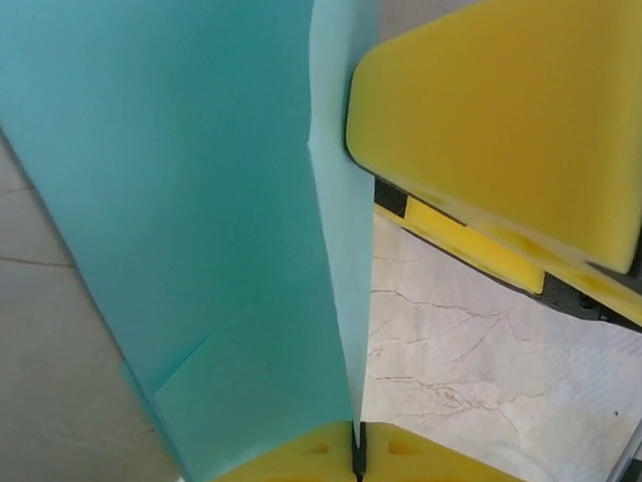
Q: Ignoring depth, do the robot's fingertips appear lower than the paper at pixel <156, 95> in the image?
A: yes
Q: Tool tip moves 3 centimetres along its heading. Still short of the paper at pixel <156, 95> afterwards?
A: no
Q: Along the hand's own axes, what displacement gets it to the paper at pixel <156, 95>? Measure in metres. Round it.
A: 0.03 metres left, 0.06 metres up, 0.02 metres forward
